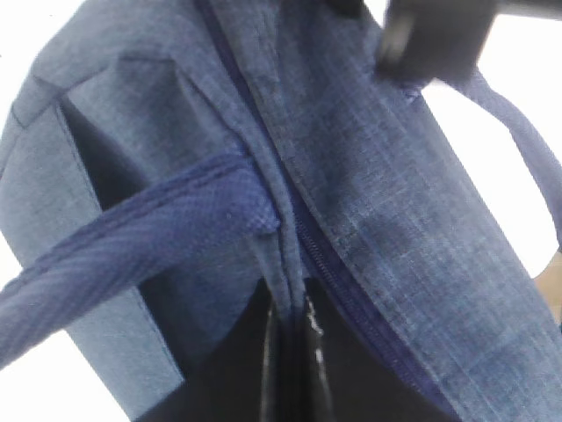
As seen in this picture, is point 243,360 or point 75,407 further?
point 75,407

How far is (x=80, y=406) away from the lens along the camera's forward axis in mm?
248

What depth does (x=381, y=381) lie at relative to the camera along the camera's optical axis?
0.071 metres

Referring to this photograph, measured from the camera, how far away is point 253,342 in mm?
83

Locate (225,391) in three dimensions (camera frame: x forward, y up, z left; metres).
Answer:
(0.068, -0.030, 0.009)

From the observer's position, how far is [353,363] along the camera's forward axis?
0.077 metres

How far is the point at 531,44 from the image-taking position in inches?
15.43

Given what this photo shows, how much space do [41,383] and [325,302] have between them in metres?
0.215

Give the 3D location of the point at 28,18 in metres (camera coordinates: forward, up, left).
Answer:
(0.242, 0.099, 0.141)

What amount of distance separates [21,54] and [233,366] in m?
0.238

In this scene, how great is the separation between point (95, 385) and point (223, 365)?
215 mm

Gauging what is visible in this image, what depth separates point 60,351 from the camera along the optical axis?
24.4cm

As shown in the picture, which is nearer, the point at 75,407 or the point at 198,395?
the point at 198,395

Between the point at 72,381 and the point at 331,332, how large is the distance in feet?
0.717

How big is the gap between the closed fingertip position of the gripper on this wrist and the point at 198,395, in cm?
5.6

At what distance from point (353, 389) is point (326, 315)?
26mm

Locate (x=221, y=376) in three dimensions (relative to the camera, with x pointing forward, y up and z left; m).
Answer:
(0.072, -0.030, 0.010)

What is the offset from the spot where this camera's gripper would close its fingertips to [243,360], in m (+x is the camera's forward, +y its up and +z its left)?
(-0.042, 0.006, 0.009)

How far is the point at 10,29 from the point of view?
238mm

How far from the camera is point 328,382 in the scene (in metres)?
0.070

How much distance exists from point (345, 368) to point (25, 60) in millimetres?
248

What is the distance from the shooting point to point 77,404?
24.7cm

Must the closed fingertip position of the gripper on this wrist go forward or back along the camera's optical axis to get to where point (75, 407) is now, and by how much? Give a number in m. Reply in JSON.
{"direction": "forward", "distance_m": 0.127}
